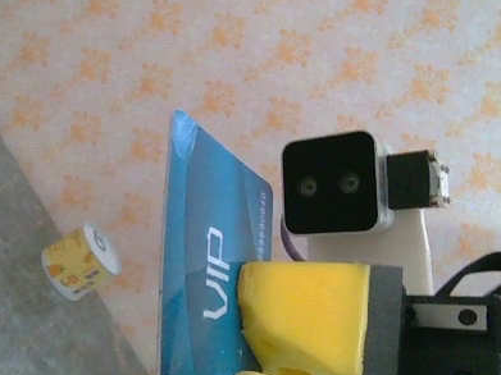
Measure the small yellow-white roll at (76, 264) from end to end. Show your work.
Real size ≈ 9.0 cm
Opposite edges: (50, 281), (110, 242)
Apparent size = √((110 - 50)² + (281 - 242)²) = 72 px
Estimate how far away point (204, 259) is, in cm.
11.2
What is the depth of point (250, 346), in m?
0.13
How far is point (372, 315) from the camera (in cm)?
13.0
